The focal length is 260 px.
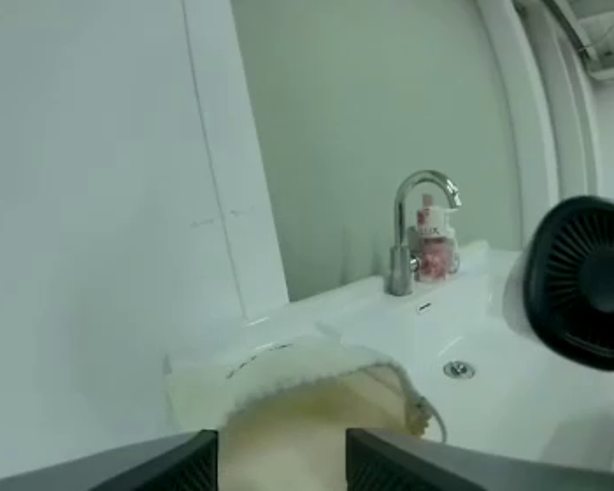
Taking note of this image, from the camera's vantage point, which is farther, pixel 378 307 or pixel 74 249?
pixel 378 307

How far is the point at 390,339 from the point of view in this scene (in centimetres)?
50.3

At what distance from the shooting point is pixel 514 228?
1.343 m

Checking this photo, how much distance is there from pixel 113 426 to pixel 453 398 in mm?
659

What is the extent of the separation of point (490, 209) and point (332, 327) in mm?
1139

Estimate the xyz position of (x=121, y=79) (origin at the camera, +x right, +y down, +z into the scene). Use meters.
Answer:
(-0.312, -0.310, 0.386)

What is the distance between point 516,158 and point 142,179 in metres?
1.833

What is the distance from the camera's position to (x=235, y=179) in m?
0.474

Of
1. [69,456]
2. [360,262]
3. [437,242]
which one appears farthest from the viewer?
[360,262]

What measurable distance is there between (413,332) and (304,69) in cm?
75.3

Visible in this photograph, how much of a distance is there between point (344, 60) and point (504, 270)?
0.790 meters

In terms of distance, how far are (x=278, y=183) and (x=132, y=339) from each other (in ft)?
1.611

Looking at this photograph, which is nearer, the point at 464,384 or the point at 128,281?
the point at 128,281

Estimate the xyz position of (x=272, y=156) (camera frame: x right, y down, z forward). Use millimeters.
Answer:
(-84, -228, 677)

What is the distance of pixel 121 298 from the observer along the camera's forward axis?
0.383 m

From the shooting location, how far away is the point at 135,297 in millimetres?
393

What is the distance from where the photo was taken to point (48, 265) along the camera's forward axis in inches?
13.00

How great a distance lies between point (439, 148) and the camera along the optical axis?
0.983 m

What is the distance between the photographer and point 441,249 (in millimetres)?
624

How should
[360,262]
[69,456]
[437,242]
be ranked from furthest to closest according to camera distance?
1. [360,262]
2. [437,242]
3. [69,456]

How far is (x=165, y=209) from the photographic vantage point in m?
0.421

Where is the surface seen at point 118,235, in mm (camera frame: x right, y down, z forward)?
(-311, -28, 386)

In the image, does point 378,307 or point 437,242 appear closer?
point 378,307
